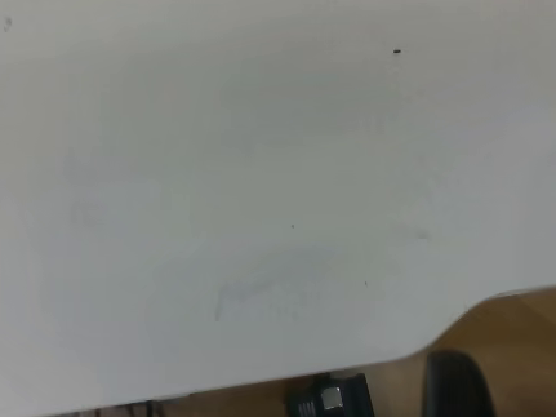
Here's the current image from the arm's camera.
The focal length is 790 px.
From the viewpoint of this photo, pixel <187, 112> is 42.2 cm away.
Pixel <359, 193> lies at roughly 40.8 cm from the camera.
From pixel <187, 112> to pixel <399, 74> it is 11.4 cm.
Ranking pixel <261, 406> and pixel <383, 93> by depth, the farther comes out as pixel <261, 406>.
Straight-line distance, pixel <445, 315> to pixel <258, 75>: 16.0 cm.
Pixel <261, 406> and pixel <359, 193> sit about 90.2 cm from each other.
From the lens, pixel <258, 75> is about 42.4 cm away.
